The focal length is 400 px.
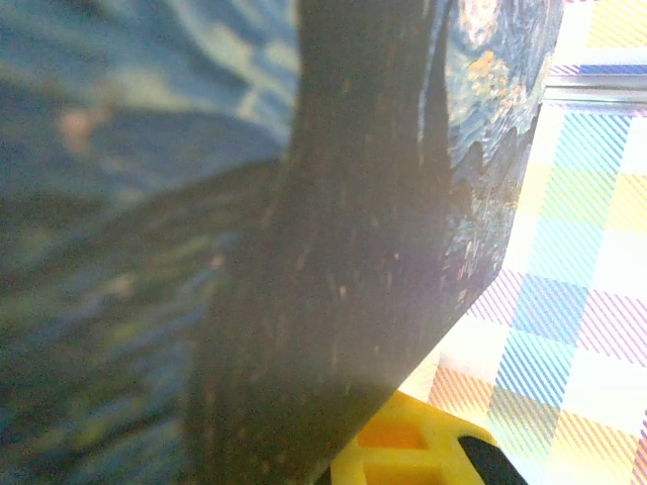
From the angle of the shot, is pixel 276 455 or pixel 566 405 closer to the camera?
pixel 276 455

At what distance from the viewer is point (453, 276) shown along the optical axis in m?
0.090

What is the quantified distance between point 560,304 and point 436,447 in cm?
61.6

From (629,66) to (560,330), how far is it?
386mm

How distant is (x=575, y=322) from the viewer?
0.560 meters

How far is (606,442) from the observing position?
51.8cm

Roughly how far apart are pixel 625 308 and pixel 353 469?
0.642 metres

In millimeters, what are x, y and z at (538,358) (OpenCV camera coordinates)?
(320, 166, 570)

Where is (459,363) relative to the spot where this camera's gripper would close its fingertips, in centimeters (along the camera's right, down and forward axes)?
(21.9, 15.0, 52.0)

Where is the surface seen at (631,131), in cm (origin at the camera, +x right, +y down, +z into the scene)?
(46.3, -16.6, 58.0)

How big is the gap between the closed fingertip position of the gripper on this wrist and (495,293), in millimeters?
590

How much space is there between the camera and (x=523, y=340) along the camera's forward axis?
22.96 inches

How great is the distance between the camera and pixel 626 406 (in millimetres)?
517

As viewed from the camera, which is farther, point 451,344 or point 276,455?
point 451,344

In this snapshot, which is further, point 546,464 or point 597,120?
point 597,120

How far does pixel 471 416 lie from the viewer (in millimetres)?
590

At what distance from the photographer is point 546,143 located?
62.6 cm

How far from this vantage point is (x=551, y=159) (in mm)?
619

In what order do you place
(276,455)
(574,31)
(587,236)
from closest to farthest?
(276,455) → (574,31) → (587,236)

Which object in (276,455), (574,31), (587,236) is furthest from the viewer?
(587,236)

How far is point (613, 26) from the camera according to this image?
495 mm

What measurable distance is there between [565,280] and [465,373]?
20.1cm

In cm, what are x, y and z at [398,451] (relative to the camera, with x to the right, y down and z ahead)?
(1.2, 3.1, 5.9)

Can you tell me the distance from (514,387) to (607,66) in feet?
1.583

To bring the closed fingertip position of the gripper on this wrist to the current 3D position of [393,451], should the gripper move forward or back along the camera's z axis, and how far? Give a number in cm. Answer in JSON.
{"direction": "back", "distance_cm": 3.4}

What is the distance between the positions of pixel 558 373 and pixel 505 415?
0.096m

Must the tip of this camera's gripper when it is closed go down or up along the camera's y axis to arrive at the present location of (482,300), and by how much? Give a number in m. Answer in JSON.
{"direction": "down", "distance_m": 0.054}
